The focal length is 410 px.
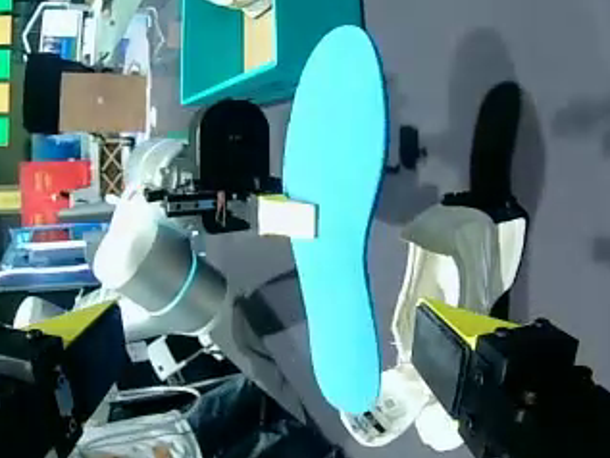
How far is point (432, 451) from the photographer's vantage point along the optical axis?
0.478 m

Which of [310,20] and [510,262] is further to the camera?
[310,20]

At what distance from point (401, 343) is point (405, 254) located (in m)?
0.147

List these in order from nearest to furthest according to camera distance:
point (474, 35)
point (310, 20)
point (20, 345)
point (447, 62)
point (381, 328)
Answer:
point (20, 345) → point (474, 35) → point (447, 62) → point (310, 20) → point (381, 328)

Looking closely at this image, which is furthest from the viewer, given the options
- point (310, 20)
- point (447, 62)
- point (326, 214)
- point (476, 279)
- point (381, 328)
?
point (381, 328)

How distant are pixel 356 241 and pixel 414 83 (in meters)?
0.289

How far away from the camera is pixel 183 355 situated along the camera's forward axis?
223.1cm

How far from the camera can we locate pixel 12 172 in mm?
6275

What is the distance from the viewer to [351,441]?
0.624m

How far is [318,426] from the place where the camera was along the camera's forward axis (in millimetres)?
702

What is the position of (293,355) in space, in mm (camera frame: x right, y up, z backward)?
(-18, -241, -753)

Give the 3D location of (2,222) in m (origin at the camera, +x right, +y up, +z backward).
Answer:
(-5.958, -0.112, -6.530)

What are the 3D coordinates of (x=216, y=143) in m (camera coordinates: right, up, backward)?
(-0.073, 0.070, -0.325)

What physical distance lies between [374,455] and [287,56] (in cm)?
59.5

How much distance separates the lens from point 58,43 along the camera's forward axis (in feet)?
18.857

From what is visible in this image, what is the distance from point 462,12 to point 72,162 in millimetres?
7160

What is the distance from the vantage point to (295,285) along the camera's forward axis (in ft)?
2.358

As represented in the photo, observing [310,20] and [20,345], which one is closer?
[20,345]

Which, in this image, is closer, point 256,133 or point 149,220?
point 256,133

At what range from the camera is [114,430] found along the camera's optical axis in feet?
4.606

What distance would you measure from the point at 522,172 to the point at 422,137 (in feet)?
0.442

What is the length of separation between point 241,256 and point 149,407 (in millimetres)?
1625

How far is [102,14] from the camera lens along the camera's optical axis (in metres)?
5.831
